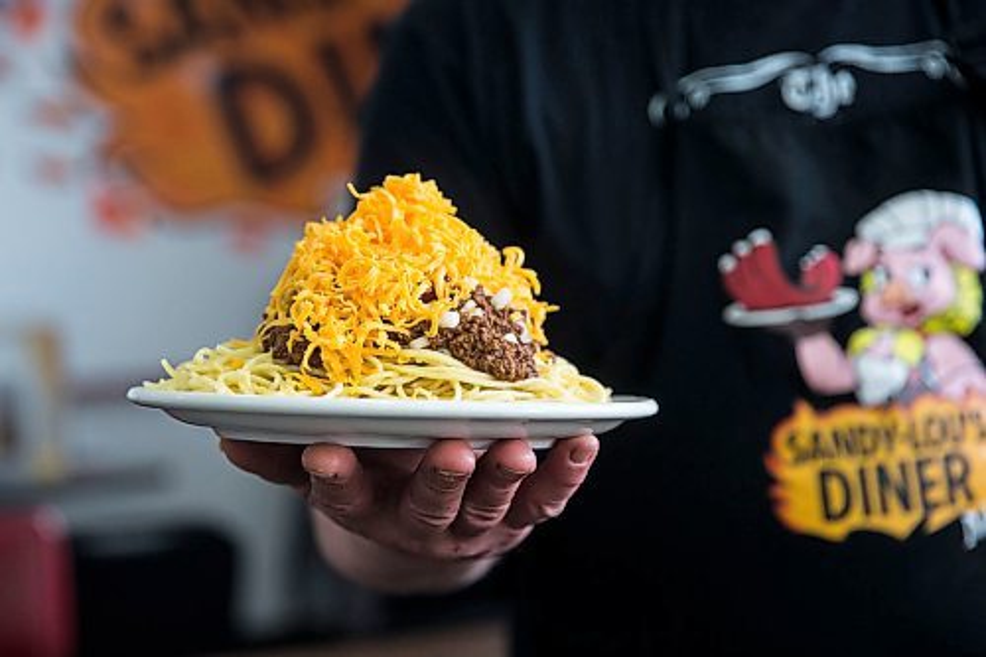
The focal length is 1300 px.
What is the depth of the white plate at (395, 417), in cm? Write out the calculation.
Edges: (135, 404), (656, 414)
Real size ≈ 27.4 cm
Size in pixels = √((656 - 135)² + (414 - 404)²) = 521 px
Distance from the camera = focal length · real size / size in pixels = 1300 · 27.4 / 521 = 68.4 cm
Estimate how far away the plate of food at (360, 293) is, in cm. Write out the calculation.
Edges: (127, 399), (659, 406)
Real size ≈ 33.5 cm
Size in pixels = √((659 - 127)² + (406 - 399)²) = 532 px
Distance from the camera = focal length · real size / size in pixels = 1300 · 33.5 / 532 = 81.9 cm
